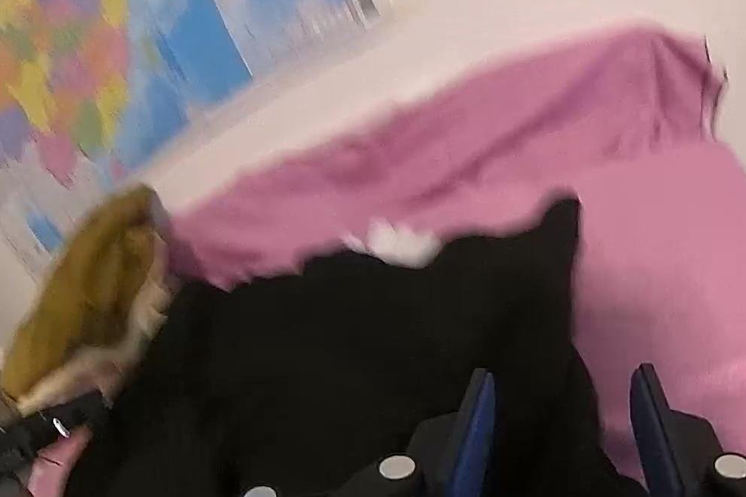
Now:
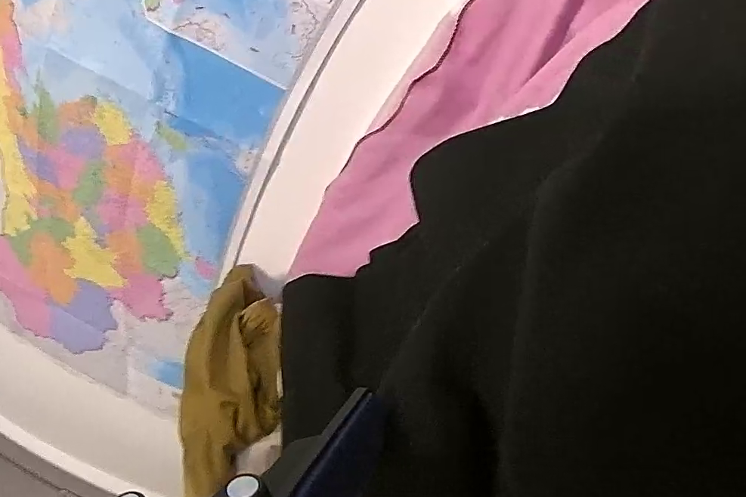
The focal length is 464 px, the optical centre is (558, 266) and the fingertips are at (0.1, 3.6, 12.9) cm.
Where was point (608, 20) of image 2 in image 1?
[503, 197]
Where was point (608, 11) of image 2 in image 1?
[510, 185]
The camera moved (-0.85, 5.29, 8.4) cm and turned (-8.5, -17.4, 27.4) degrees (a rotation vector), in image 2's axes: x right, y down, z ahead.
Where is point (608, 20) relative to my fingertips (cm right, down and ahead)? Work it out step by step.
Match in image 1: (503, 197)
Lens distortion: too large to triangulate
Depth ≈ 25.8 cm
Right of the camera ≈ 3.1 cm
Down from the camera ≈ -15.3 cm
From the fingertips = (right, down, depth) − fingertips = (3.1, -15.3, 25.8) − (0.1, 3.6, 12.9) = (3.0, -18.9, 12.9) cm
Is that point where the fingertips would close? no
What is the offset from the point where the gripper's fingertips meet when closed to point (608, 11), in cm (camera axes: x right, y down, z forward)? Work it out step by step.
Match in image 1: (510, 185)
Lens distortion: too large to triangulate
Depth ≈ 26.0 cm
Right of the camera ≈ 3.2 cm
Down from the camera ≈ -16.1 cm
From the fingertips = (right, down, depth) − fingertips = (3.2, -16.1, 26.0) − (0.1, 3.6, 12.9) = (3.1, -19.7, 13.1) cm
Is that point where the fingertips would close? no
